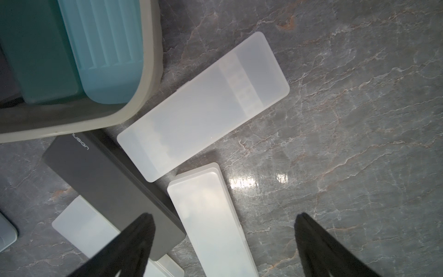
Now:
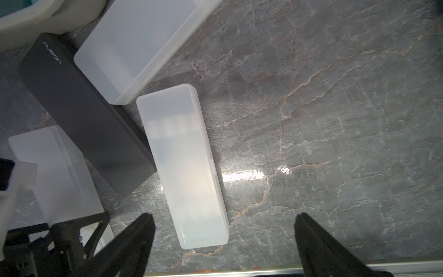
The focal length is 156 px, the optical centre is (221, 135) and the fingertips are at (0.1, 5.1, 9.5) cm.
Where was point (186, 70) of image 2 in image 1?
[233, 146]
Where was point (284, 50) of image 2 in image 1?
[326, 136]
